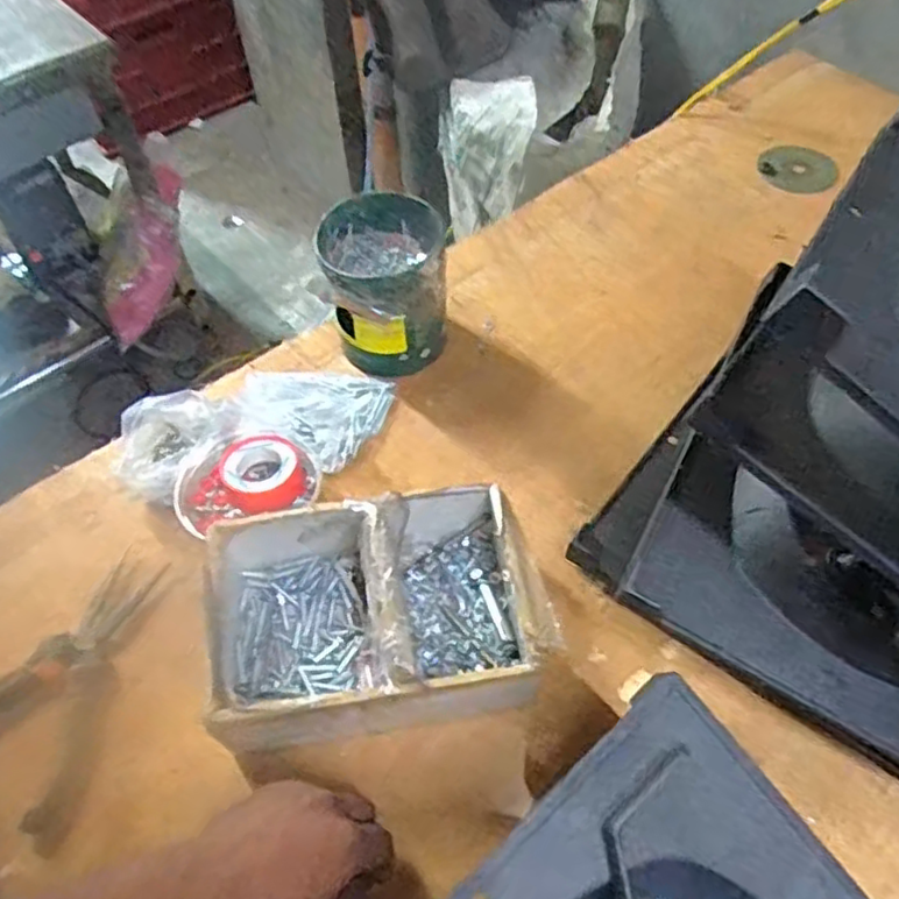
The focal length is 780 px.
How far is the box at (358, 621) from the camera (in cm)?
55.7
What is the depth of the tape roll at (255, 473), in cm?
65.3
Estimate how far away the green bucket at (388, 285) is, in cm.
72.4
